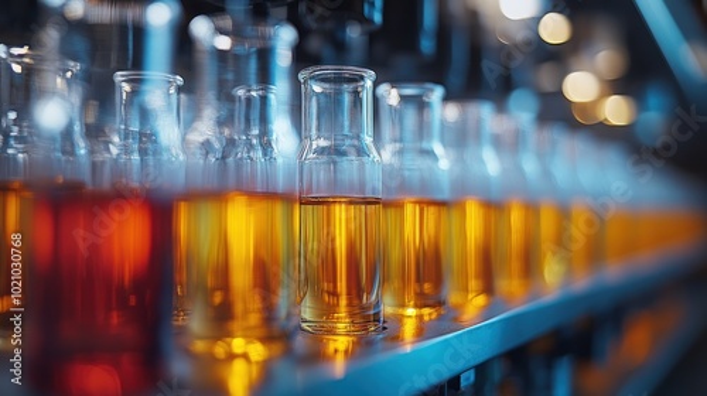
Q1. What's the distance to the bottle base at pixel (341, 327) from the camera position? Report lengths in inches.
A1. I'd estimate 11.8 in.

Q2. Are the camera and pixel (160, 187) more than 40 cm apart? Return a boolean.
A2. False

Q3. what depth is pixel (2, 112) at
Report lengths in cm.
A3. Approximately 27.4 cm.

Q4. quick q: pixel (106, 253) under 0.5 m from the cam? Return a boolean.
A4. True

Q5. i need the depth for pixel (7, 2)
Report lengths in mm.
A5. About 330 mm.

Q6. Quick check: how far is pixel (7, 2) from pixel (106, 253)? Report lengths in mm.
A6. Roughly 107 mm in a straight line.

